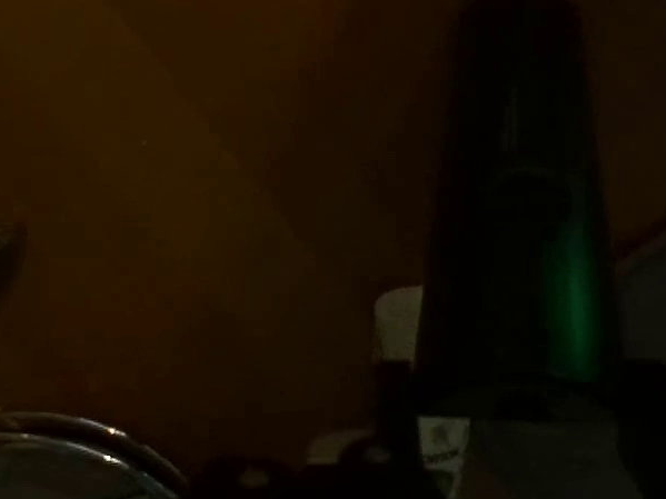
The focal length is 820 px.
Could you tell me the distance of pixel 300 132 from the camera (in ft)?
0.983

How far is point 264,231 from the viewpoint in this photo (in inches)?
12.39

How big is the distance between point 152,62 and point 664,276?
206 mm

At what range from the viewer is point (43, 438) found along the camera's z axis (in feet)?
1.110

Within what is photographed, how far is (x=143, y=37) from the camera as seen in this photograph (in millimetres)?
289

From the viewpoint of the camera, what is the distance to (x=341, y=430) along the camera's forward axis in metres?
0.347

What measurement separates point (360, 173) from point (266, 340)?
80mm

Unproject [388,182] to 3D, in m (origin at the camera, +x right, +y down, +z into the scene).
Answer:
(0.021, -0.025, 0.306)

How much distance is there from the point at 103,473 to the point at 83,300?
78 millimetres

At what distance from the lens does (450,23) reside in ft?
0.934

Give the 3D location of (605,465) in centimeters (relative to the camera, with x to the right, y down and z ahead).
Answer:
(12.0, 9.5, 34.8)

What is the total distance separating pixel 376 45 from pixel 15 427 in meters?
0.218

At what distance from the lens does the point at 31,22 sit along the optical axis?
28.8 centimetres

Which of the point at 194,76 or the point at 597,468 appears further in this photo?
the point at 597,468

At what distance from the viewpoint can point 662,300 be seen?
315 mm

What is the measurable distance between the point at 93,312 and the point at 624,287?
21.0 centimetres

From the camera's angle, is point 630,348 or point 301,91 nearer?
point 301,91

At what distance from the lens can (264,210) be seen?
31.2 centimetres

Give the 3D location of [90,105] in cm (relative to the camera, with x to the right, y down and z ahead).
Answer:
(-8.5, -5.1, 29.7)

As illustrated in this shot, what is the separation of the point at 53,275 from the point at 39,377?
0.049 m

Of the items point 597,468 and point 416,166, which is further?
point 597,468
